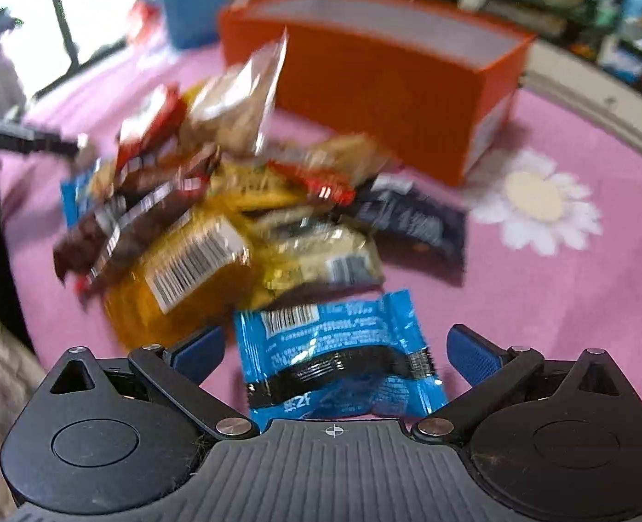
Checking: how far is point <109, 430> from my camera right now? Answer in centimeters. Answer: 5.0 centimeters.
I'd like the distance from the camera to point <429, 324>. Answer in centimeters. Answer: 18.8 centimeters.
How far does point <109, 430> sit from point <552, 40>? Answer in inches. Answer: 63.6 inches.
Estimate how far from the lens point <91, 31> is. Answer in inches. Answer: 60.4 inches.
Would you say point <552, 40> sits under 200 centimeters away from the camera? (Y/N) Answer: Y.
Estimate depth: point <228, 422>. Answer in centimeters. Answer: 6.0 centimeters.
